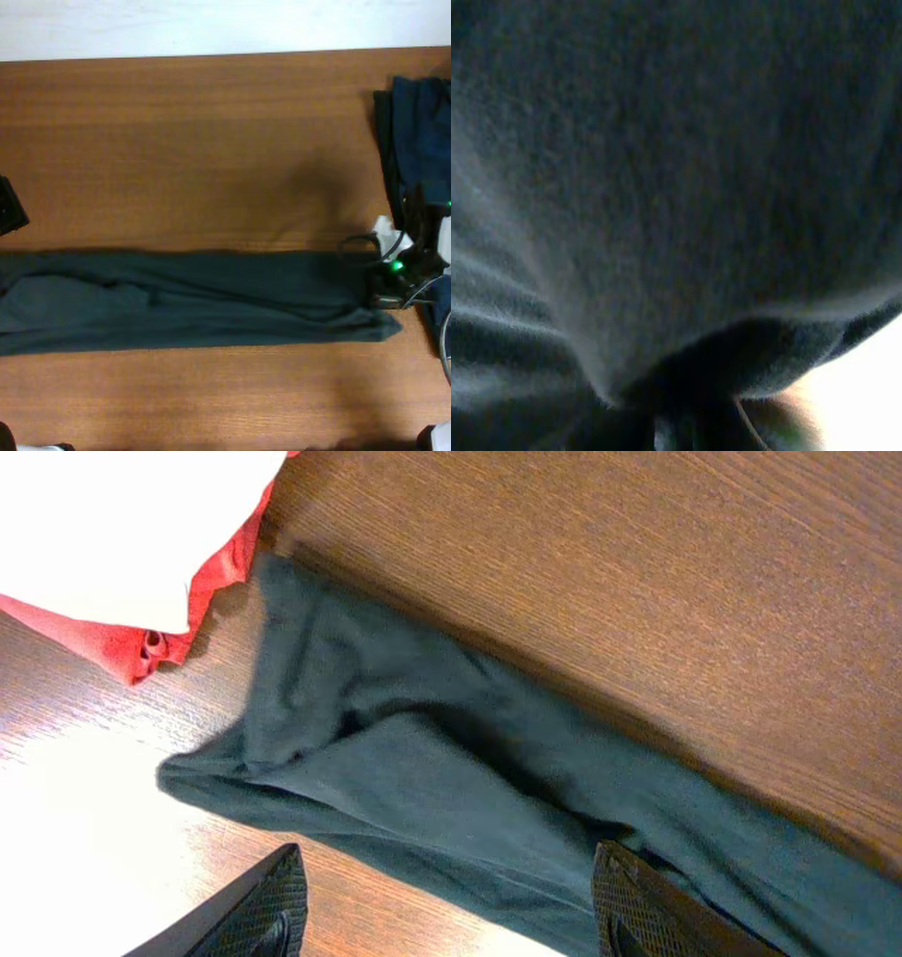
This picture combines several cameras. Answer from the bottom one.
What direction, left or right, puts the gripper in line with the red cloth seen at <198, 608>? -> Left
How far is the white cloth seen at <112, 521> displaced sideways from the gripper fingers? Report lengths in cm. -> 17.5 centimeters to the left
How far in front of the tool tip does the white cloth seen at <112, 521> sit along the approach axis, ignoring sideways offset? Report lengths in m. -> 0.181 meters
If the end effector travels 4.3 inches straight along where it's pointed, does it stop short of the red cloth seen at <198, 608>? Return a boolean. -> True
